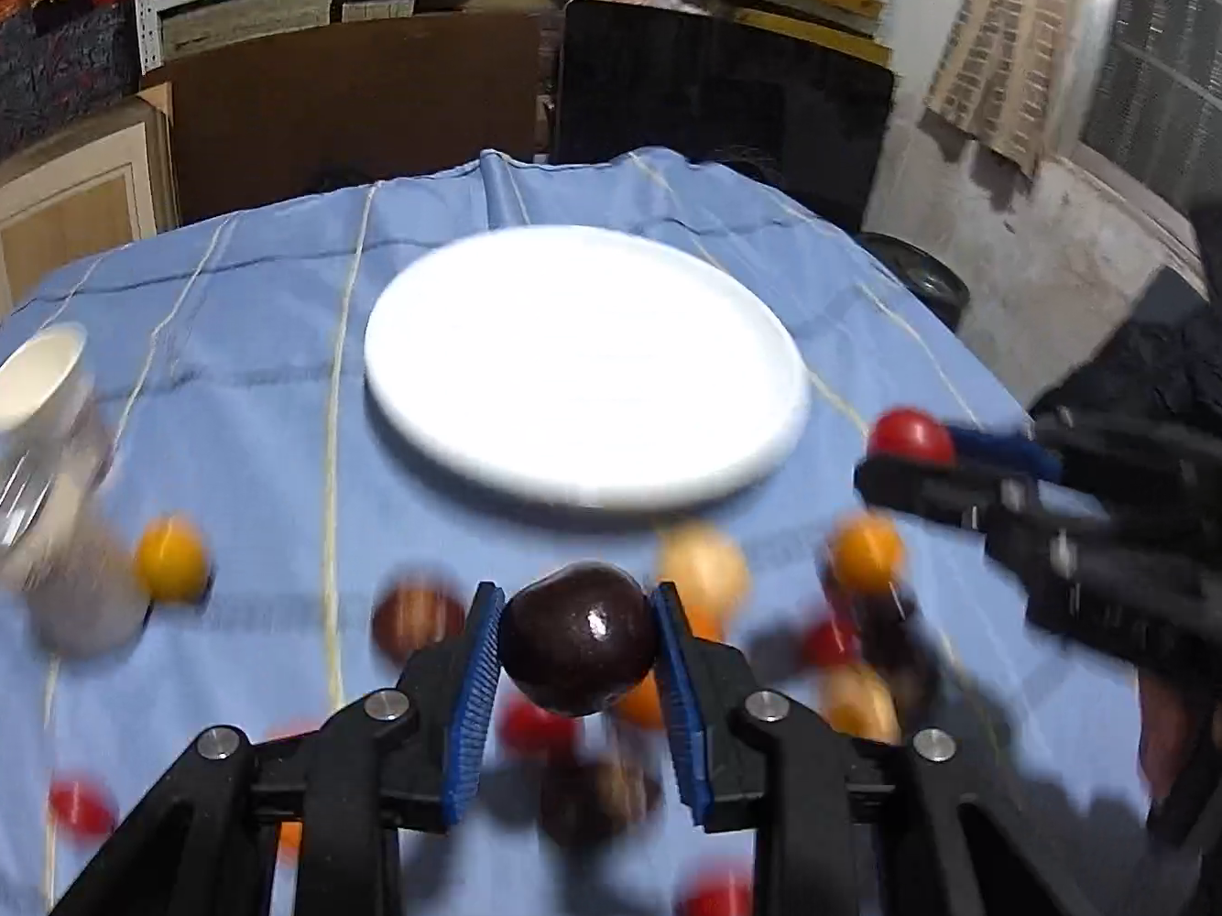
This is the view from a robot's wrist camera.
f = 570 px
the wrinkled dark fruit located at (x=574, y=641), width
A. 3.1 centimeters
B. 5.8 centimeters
A.
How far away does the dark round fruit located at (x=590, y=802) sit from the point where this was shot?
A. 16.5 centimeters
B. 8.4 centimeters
A.
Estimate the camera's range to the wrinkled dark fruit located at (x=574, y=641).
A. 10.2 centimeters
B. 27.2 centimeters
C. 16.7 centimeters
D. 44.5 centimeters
A.
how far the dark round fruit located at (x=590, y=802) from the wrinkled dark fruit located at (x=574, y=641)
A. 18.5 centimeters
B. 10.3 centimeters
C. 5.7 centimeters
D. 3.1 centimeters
B.
